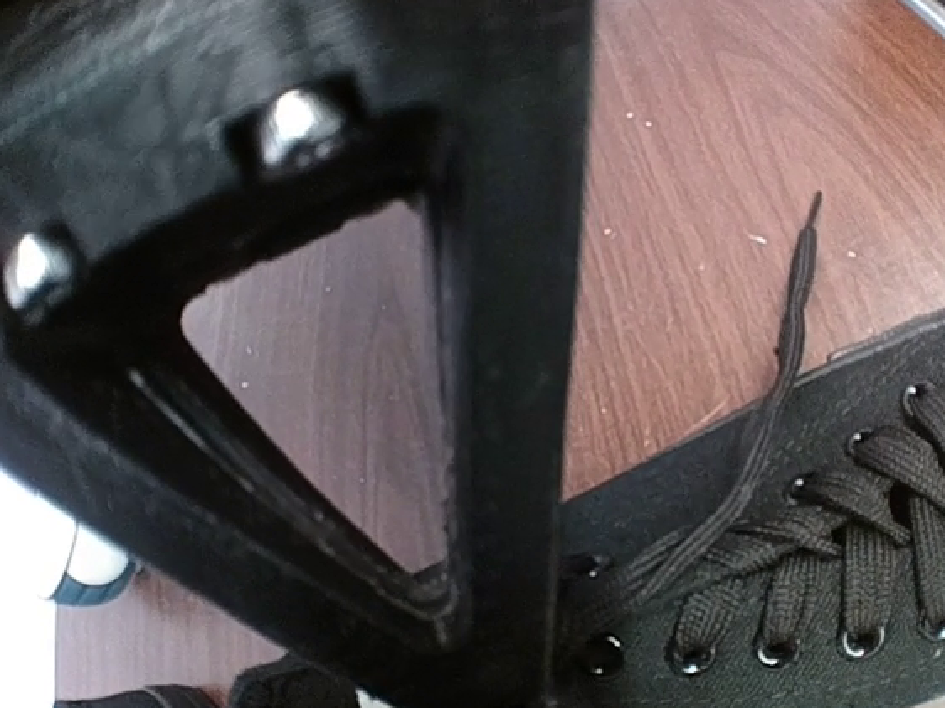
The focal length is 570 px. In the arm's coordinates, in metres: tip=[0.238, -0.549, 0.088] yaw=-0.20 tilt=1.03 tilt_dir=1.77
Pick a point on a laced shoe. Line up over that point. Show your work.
Laced shoe: pixel (811, 618)
Where the gripper would land: (629, 655)
Offset right in the picture ≈ 0.054 m
Offset up in the picture ≈ 0.004 m
Picture right, in the arm's axes = (cos(yaw), sin(yaw)) = (cos(-0.20), sin(-0.20)) = (0.980, -0.199)
Picture up, in the arm's axes = (-sin(yaw), cos(yaw)) = (0.199, 0.980)
Move = offset right × picture right + offset up × picture up = 0.054 × (0.980, -0.199) + 0.004 × (0.199, 0.980) = (0.054, -0.007) m
Target = tip + move = (0.238, -0.549) + (0.054, -0.007) = (0.292, -0.556) m
Distance to move = √(0.054² + (-0.007)²) = 0.054 m
Lined up before the move (within 0.02 m)? 0.054 ≥ 0.02, so no
